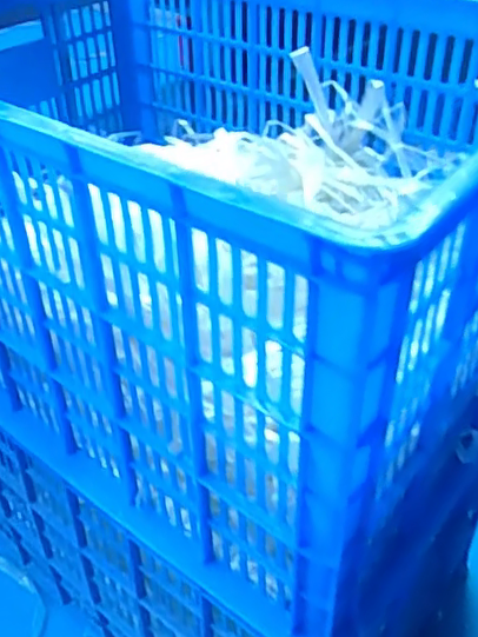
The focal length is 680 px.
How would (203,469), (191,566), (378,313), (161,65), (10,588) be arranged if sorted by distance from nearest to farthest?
(378,313), (203,469), (191,566), (161,65), (10,588)

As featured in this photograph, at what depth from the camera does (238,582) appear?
2.028 ft

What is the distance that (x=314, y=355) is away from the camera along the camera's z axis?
1.287ft

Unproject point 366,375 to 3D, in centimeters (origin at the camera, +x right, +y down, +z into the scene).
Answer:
(7.1, 3.1, 38.9)

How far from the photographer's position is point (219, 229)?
37.9 cm

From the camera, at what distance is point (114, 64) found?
96.5 centimetres

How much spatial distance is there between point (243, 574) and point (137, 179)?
381 mm

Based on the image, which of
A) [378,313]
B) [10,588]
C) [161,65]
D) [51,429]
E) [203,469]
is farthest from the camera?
[10,588]

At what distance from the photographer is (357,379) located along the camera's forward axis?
38.8 cm

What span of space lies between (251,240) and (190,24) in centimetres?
62.7

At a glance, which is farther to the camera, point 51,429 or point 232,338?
point 51,429

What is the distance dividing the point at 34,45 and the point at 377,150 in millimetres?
460

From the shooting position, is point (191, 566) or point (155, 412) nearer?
point (155, 412)

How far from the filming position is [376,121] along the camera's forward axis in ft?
2.544

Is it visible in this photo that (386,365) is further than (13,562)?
No

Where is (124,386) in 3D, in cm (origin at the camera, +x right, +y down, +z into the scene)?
(-9.9, 5.8, 58.6)

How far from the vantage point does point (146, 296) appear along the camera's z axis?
1.667 ft

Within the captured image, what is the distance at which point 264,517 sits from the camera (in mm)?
523

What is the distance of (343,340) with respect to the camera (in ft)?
1.226

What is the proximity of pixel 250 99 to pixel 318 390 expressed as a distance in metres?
0.591

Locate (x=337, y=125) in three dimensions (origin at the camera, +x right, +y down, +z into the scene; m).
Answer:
(0.116, -0.228, 0.790)

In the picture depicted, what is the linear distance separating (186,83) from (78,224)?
539 millimetres

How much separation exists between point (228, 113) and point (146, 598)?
61.6 cm
